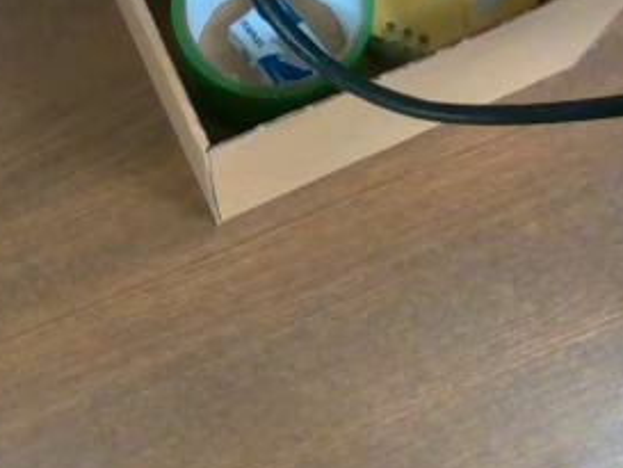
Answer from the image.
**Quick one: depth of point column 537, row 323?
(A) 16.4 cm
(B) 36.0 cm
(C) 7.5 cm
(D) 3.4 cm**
B

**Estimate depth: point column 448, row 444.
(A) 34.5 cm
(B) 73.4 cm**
A

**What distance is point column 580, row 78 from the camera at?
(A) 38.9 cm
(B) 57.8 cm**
A

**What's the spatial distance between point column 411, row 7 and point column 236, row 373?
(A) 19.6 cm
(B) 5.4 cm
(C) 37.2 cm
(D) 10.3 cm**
A

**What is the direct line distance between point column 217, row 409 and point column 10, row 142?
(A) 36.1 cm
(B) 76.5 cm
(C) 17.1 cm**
C

